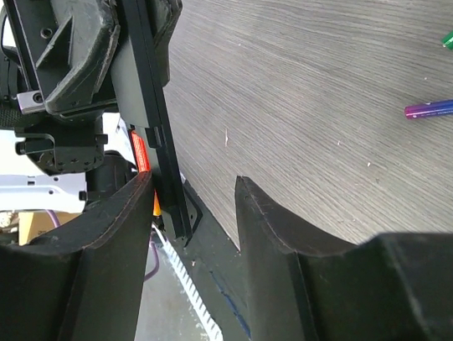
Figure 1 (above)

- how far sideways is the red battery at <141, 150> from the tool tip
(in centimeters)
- 2.2 cm left.
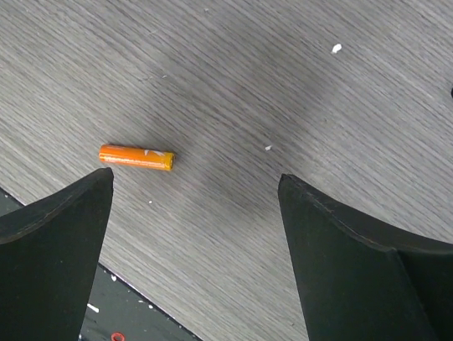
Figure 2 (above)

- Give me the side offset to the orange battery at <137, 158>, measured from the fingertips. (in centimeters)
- 3.3 cm left.
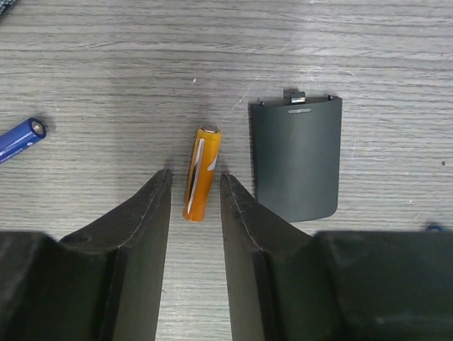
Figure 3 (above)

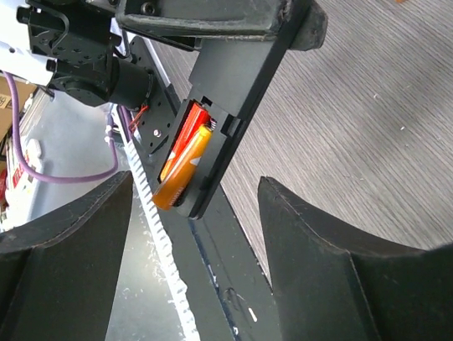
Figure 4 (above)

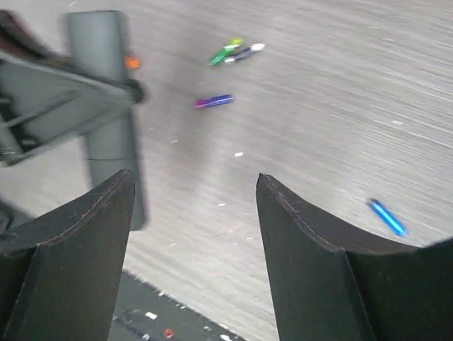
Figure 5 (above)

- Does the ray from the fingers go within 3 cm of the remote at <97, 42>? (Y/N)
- N.
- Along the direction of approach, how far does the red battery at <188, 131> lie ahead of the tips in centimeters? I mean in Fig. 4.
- 1.7 cm.
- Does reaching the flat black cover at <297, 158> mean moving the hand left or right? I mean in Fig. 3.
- Right.
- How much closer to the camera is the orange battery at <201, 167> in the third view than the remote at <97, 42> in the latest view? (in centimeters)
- 5.5 cm.
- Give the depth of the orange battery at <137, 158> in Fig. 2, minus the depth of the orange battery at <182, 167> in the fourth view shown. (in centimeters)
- 4.0 cm.
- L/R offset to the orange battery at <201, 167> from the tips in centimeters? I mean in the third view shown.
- 0.3 cm right.
